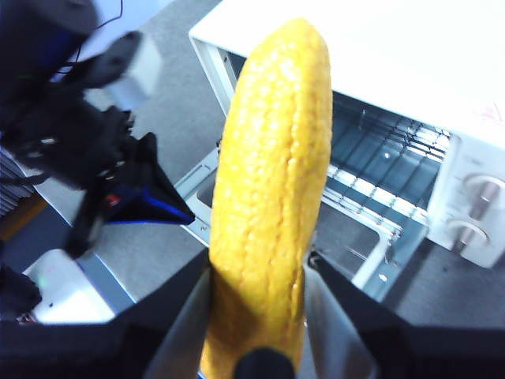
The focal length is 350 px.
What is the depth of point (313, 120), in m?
0.099
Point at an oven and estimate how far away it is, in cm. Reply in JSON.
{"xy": [379, 48], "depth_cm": 31.6}
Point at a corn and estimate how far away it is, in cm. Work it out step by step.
Pixel: (272, 197)
Edges: (214, 192), (319, 207)
Span in pixels = sqrt((319 - 214)^2 + (207 - 192)^2) = 106 px
Actual span ≈ 3.1 cm
Depth = focal length * actual span / span in pixels = 350 * 3.1 / 106 = 10.2 cm
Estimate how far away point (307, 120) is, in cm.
9.8
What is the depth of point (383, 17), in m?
0.339
